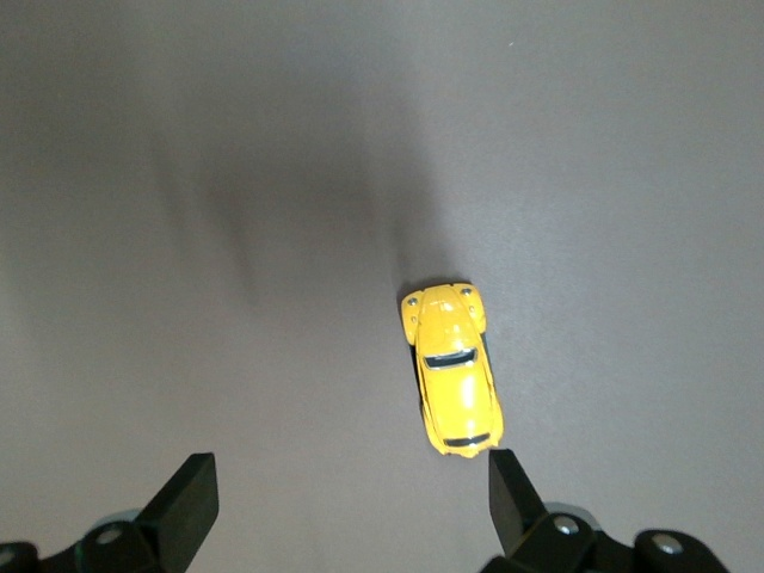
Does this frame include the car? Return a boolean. true
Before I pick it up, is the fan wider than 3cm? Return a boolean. fan not visible
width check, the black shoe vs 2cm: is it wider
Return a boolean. not in this picture
